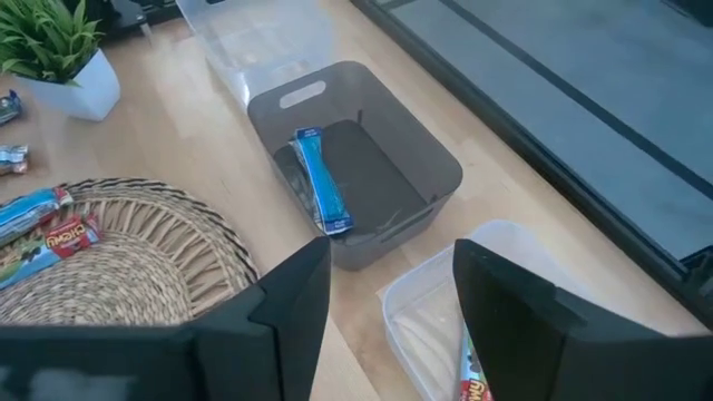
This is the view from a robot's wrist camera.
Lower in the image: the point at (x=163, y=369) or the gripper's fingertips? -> the point at (x=163, y=369)
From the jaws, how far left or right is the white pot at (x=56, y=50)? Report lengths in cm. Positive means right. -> -31.9
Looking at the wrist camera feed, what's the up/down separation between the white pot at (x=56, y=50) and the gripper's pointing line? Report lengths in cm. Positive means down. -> -7.1
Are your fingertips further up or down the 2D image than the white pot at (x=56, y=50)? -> down
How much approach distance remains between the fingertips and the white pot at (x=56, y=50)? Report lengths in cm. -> 30.2
